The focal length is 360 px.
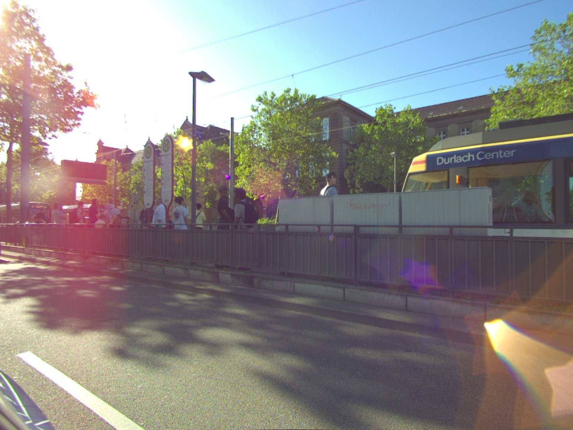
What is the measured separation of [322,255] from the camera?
235 inches

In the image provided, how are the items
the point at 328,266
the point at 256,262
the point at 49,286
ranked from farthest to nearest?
1. the point at 49,286
2. the point at 256,262
3. the point at 328,266

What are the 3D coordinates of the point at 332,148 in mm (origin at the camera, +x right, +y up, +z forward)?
(5798, 8104, 44447)

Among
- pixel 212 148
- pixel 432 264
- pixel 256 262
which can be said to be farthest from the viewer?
pixel 212 148

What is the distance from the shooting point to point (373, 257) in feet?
17.6

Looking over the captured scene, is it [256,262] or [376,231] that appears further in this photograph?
[256,262]

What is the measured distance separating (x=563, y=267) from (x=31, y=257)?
16337mm

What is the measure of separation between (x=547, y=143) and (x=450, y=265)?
4314 mm

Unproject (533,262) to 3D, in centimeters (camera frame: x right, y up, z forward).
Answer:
(290, -54, 413)

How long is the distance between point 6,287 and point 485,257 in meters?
9.66

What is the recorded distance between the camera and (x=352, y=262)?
5570mm

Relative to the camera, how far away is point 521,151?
729cm

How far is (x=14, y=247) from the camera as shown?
1626 cm

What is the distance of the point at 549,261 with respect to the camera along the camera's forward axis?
13.2 feet

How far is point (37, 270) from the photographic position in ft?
36.1

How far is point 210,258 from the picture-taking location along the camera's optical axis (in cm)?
777

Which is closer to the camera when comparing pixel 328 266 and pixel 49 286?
pixel 328 266

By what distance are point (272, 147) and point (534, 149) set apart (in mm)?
29532

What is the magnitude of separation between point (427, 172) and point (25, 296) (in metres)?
9.00

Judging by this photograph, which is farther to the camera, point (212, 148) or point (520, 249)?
point (212, 148)

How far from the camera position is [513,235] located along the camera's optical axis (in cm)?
423

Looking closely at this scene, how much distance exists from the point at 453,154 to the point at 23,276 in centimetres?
1153

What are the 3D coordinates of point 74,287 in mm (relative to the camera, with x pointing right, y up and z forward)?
(-4736, -1562, 8120)
